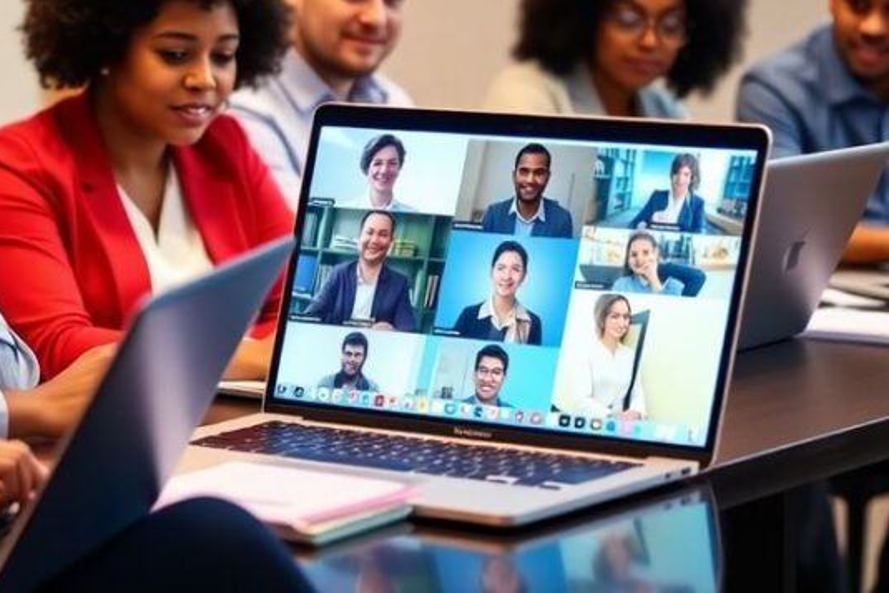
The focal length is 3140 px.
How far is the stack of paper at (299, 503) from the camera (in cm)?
201.4
